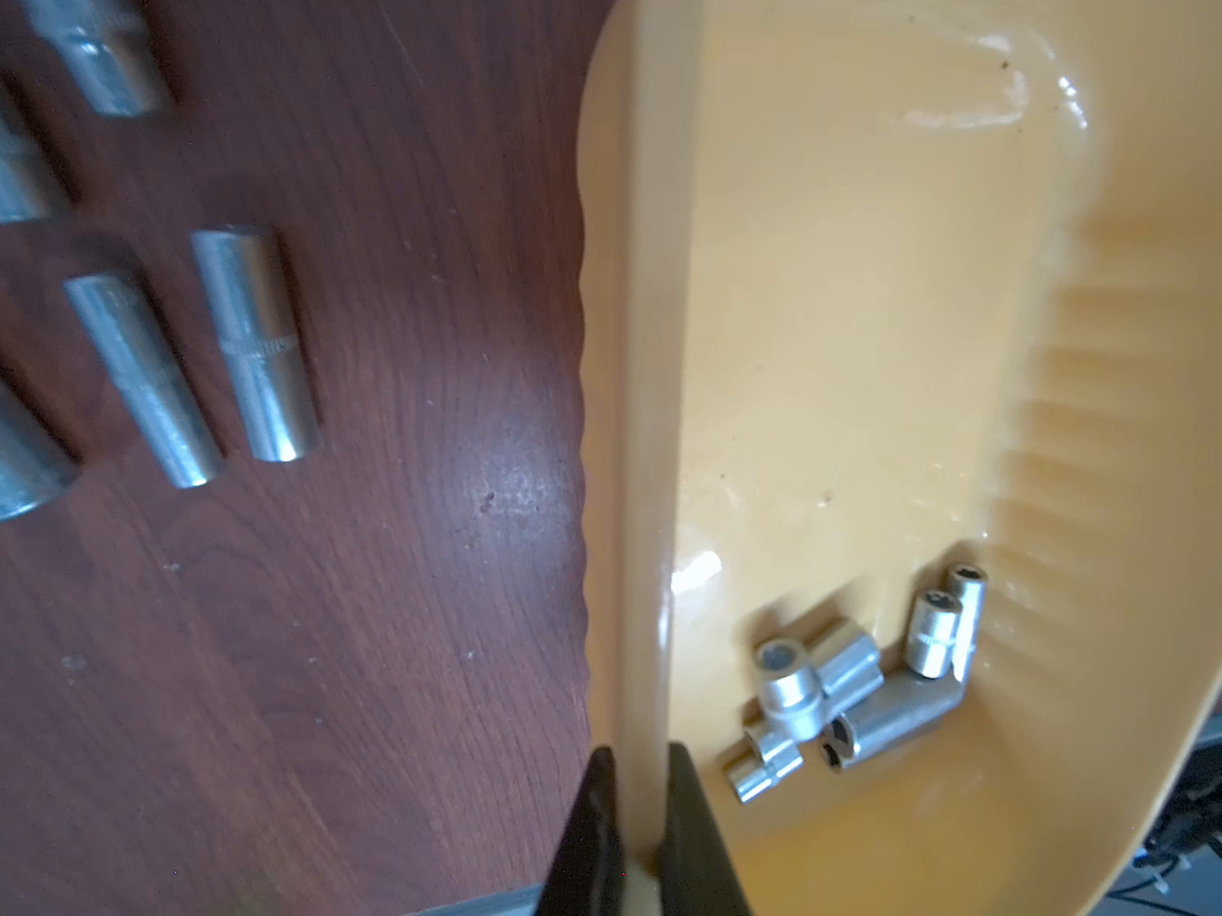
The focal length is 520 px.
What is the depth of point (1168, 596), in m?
0.147
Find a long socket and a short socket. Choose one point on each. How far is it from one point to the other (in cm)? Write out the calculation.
Long socket: at (108, 302), depth ≈ 11.0 cm
Short socket: at (934, 611), depth ≈ 18.6 cm
Gap in the image plane ≈ 23.2 cm
Depth gap = 18.6 − 11.0 = 7.6 cm
Distance = √(gap in the image plane² + depth gap²) = √(23.2² + 7.6²) = 24.4 cm
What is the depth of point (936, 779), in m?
0.197
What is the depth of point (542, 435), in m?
0.151
